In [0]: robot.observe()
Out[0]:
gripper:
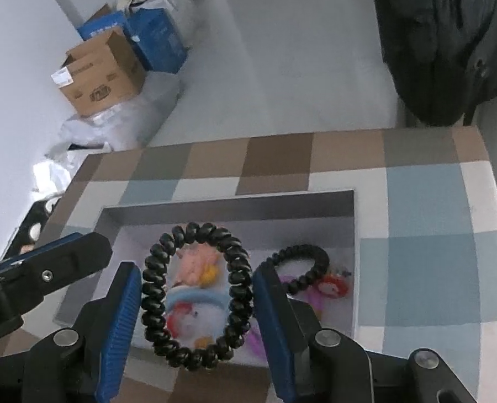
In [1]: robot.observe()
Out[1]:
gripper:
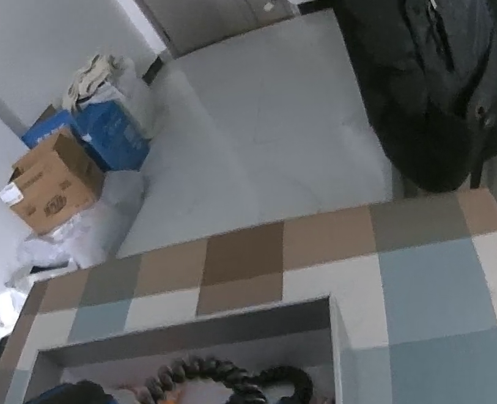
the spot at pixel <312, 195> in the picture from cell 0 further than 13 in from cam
no
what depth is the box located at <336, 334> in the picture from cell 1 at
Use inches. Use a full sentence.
The box located at <336, 334> in the picture from cell 1 appears at a camera distance of 5.1 in.
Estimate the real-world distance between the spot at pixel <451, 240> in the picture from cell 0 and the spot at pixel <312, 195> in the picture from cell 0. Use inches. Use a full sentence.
In the real scene, the spot at pixel <451, 240> in the picture from cell 0 and the spot at pixel <312, 195> in the picture from cell 0 are separated by 4.3 in, point to point.
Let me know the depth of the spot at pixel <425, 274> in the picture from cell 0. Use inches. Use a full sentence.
Looking through the camera, the spot at pixel <425, 274> in the picture from cell 0 is about 7.7 in away.
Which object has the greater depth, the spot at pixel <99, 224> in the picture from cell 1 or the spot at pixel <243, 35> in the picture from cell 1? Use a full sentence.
Looking at the spot at pixel <99, 224> in the picture from cell 1 and the spot at pixel <243, 35> in the picture from cell 1, the one further back is the spot at pixel <243, 35> in the picture from cell 1.
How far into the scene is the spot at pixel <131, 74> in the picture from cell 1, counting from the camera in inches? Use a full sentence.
The spot at pixel <131, 74> in the picture from cell 1 has a depth from the camera of 57.7 in.
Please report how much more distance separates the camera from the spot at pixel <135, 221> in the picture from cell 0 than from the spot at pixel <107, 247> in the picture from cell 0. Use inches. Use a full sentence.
The front-to-back separation from the spot at pixel <107, 247> in the picture from cell 0 back to the spot at pixel <135, 221> in the picture from cell 0 is 3.6 in.
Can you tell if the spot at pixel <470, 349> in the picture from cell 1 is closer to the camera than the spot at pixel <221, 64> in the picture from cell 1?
yes
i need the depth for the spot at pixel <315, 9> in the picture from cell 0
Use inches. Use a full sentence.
Seen from the camera, the spot at pixel <315, 9> in the picture from cell 0 lies at a depth of 54.0 in.
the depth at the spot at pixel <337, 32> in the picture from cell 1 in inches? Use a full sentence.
The spot at pixel <337, 32> in the picture from cell 1 sits 68.6 in from the camera.
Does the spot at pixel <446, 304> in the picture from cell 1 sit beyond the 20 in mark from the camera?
no
